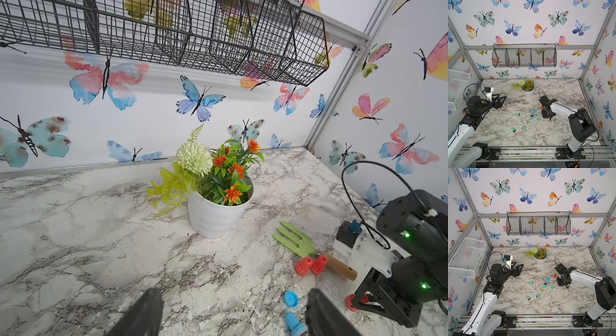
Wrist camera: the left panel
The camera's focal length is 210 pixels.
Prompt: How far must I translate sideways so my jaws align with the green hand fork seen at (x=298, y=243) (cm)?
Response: 16 cm right

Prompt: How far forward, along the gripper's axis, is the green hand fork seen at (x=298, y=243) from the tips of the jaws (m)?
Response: 0.31 m

